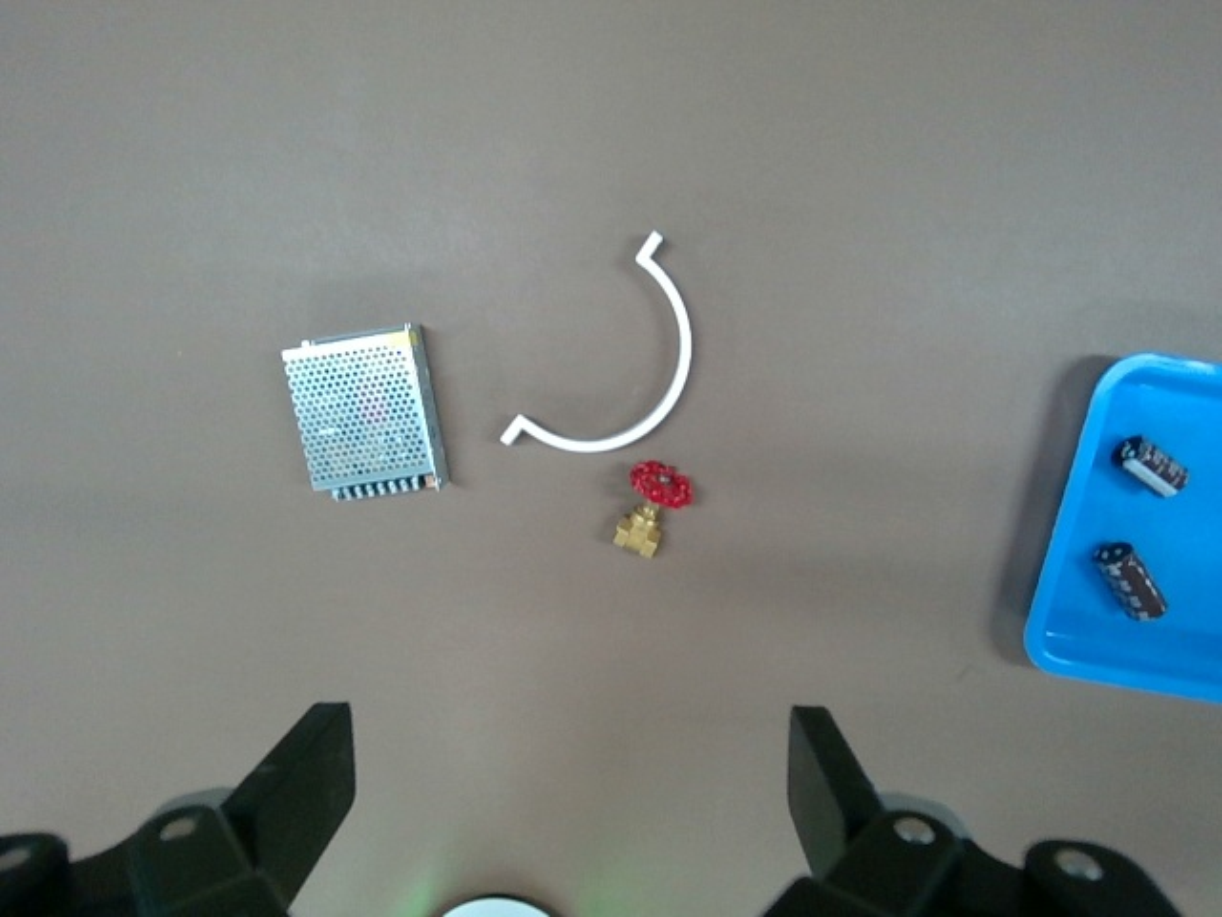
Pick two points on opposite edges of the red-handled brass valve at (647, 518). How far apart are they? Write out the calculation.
Actual size ≈ 7.3 cm
Opposite edges: (634, 550), (669, 467)
Size in the image = sqrt((669 - 634)^2 + (550 - 467)^2) = 90 px
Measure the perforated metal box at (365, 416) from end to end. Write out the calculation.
Actual size ≈ 12.6 cm
Opposite edges: (350, 334), (380, 496)
Size in the image = sqrt((380 - 350)^2 + (496 - 334)^2) = 165 px
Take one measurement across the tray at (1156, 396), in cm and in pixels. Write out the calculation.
Actual size ≈ 26.4 cm
Opposite edges: (1123, 360), (1123, 684)
Size in the image = 684 - 360 = 324 px
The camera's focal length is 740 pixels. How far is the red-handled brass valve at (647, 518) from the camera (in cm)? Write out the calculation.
Distance = focal length * actual size / size in the image = 740 * 7.3 / 90 = 60.0 cm
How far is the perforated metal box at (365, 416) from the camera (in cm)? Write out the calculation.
Distance = focal length * actual size / size in the image = 740 * 12.6 / 165 = 56.5 cm
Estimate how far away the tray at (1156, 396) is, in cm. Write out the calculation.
Distance = focal length * actual size / size in the image = 740 * 26.4 / 324 = 60.3 cm
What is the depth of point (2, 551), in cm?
62.3
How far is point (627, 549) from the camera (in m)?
0.615
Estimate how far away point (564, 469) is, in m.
0.604
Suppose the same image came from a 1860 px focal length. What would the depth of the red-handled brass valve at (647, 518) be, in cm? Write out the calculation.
Distance = focal length * actual size / size in the image = 1860 * 7.3 / 90 = 150.9 cm
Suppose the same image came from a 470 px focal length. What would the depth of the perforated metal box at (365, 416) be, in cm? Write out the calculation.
Distance = focal length * actual size / size in the image = 470 * 12.6 / 165 = 35.9 cm
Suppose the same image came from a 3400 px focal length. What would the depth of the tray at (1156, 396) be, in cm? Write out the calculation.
Distance = focal length * actual size / size in the image = 3400 * 26.4 / 324 = 277.0 cm
